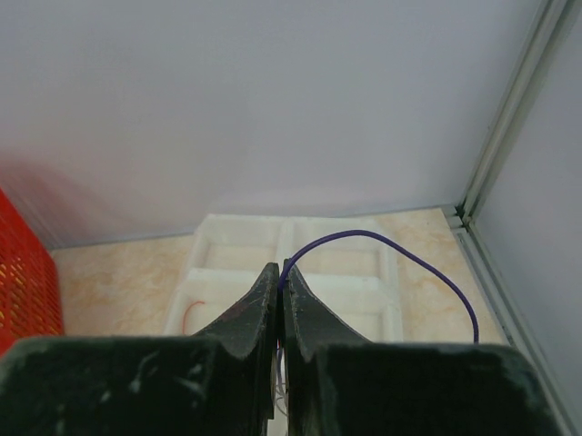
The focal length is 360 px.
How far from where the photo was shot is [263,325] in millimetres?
84

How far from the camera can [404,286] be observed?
0.590m

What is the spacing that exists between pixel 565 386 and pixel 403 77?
48.1 cm

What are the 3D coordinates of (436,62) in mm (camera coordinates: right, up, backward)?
(203, 221, -491)

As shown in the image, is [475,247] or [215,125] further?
[475,247]

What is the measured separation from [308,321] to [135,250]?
2.206 ft

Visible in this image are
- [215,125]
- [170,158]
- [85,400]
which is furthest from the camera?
[170,158]

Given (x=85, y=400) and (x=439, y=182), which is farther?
(x=439, y=182)

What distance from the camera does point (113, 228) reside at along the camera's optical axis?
0.693 metres

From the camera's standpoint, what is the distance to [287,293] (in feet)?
0.349

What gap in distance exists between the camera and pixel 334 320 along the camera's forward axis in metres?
0.089

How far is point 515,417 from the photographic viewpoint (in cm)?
3.0

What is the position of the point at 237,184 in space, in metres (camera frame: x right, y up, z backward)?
(-0.094, 0.064, -0.630)

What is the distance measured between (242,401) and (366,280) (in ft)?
1.591

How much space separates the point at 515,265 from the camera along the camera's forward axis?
587mm

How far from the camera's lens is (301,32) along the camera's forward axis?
0.448m

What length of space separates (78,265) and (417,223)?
0.648 meters

